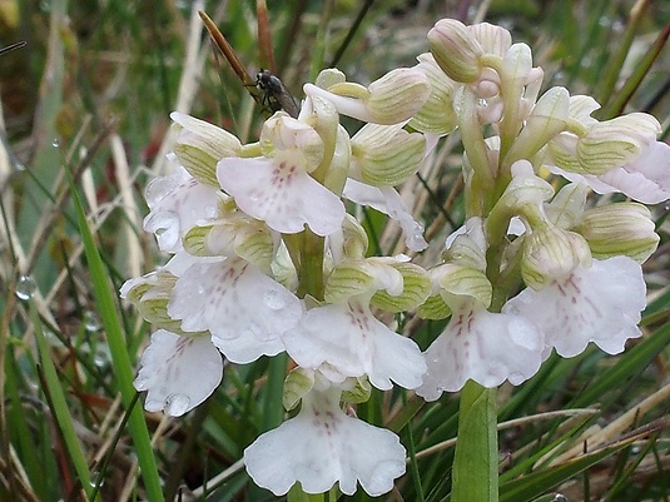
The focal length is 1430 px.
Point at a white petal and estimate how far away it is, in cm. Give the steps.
Location: (326, 452)
Opposite edges: (246, 450), (405, 453)
Size in pixels = sqrt((405 - 246)^2 + (453 - 450)^2) = 159 px
Physical size: about 1.4 cm
Depth = focal length * physical size / size in pixels = 1430 * 1.4 / 159 = 12.6 cm
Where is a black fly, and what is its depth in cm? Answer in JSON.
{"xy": [276, 94], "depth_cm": 15.2}
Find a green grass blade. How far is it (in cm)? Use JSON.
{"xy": [120, 364], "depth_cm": 14.7}
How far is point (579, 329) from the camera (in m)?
0.124
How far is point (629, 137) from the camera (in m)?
0.129
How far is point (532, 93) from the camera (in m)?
0.134
